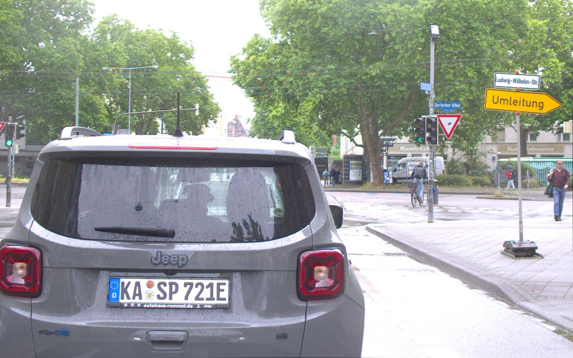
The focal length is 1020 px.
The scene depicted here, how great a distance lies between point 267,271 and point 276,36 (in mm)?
75461

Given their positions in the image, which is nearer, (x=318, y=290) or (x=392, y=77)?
(x=318, y=290)

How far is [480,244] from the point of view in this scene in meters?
19.5

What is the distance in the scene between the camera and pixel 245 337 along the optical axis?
4.26 metres

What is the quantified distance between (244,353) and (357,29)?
75301mm

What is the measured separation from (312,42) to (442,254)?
56.0 m

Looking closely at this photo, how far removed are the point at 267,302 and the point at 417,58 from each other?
229 ft

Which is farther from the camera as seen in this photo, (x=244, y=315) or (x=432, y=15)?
(x=432, y=15)

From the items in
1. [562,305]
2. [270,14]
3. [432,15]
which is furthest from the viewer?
[270,14]

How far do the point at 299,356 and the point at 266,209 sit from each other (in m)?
0.65

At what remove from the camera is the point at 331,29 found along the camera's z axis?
70415 mm

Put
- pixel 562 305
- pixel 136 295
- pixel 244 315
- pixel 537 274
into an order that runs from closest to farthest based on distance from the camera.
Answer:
pixel 244 315 → pixel 136 295 → pixel 562 305 → pixel 537 274

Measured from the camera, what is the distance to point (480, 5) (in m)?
71.0

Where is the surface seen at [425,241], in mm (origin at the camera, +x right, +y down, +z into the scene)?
(2877, 1334, 20854)

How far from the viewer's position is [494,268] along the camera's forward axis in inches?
592

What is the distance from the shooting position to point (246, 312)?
173 inches

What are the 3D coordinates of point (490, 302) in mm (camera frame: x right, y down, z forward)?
(2416, 1487, 12001)

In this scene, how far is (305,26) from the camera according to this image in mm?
73710

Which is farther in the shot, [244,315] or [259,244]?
[259,244]

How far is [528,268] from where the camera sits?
1488 centimetres

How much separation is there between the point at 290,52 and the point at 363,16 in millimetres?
6705

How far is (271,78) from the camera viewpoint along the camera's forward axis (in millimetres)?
74169

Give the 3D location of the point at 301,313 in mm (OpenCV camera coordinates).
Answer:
(71, 589, 4388)
